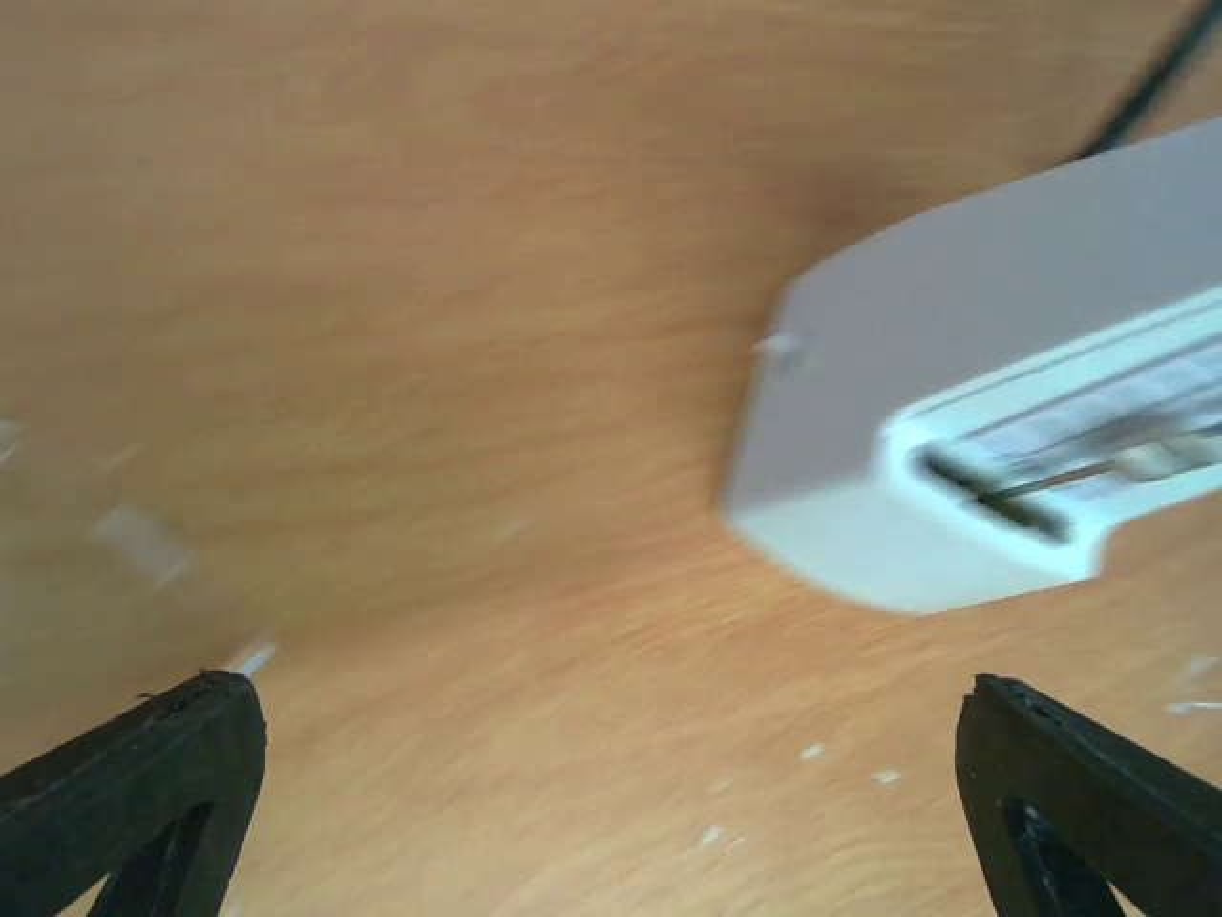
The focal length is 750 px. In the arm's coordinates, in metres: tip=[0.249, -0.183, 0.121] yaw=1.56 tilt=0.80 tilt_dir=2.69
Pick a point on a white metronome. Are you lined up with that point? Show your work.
White metronome: pixel (986, 386)
Spot straight below the gripper: (435, 678)
Gap right in the image ~ 0.105 m
Gap up in the image ~ 0.068 m
Image right, in the arm's axes = (cos(yaw), sin(yaw)) = (cos(1.56), sin(1.56)) = (0.011, 1.000)
Image up, in the arm's axes = (-sin(yaw), cos(yaw)) = (-1.000, 0.011)
Move = gap right * image right + gap up * image up = 0.105 * (0.011, 1.000) + 0.068 * (-1.000, 0.011) = (-0.067, 0.106) m
New position = tip + move = (0.249, -0.183) + (-0.067, 0.106) = (0.182, -0.077) m
Length of the move = sqrt((-0.067)**2 + 0.106**2) = 0.125 m
Lined up (within 0.02 m)? 0.125 >= 0.02, so no
